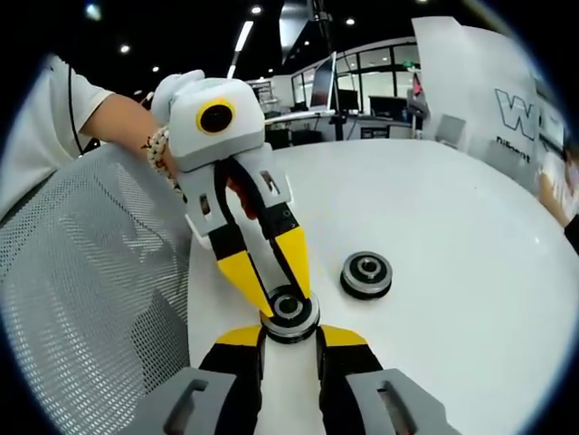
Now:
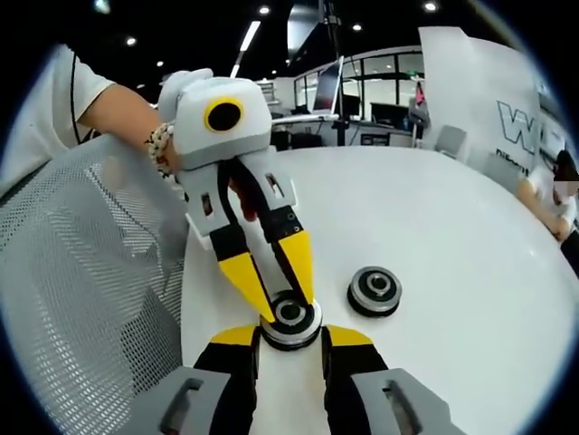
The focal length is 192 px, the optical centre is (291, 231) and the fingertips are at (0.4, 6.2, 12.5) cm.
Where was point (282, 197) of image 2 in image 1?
[278, 194]
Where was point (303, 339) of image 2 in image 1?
[301, 331]
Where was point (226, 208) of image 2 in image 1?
[223, 208]
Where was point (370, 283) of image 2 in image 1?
[361, 267]
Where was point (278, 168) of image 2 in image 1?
[273, 165]
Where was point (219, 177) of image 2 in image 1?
[215, 177]
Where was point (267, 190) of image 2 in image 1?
[263, 188]
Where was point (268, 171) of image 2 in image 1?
[263, 169]
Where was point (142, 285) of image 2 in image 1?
[151, 284]
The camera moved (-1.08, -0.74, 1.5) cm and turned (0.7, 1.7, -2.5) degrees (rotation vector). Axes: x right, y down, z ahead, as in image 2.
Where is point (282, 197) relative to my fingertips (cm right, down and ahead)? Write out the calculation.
In image 1: (278, 194)
Lens distortion: small
With the camera's turn undone = (278, 194) rotated by (-0.7, -1.7, 2.5) degrees = (274, 196)
Disparity in x = 274 - 282 = -8 px, too small to triangulate
Depth by eye ≈ 13.9 cm
Right of the camera = (x - centre x) × depth / focal length = (282 - 291) × 13.9 / 192 = -0.7 cm
Down from the camera = (y - centre y) × depth / focal length = (197 - 231) × 13.9 / 192 = -2.5 cm
From the fingertips = (right, down, depth) - fingertips = (-0.7, -2.5, 13.9) - (0.4, 6.2, 12.5) = (-1.1, -8.7, 1.4) cm
Between the fingers? no
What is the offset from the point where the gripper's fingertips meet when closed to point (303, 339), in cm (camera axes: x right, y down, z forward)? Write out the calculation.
In image 1: (301, 331)
Lens distortion: too large to triangulate
Depth by eye ≈ 10.5 cm
Right of the camera ≈ 0.8 cm
Down from the camera ≈ 6.6 cm
From the fingertips = (right, down, depth) - fingertips = (0.8, 6.6, 10.5) - (0.4, 6.2, 12.5) = (0.4, 0.4, -2.0) cm
Between the fingers? yes
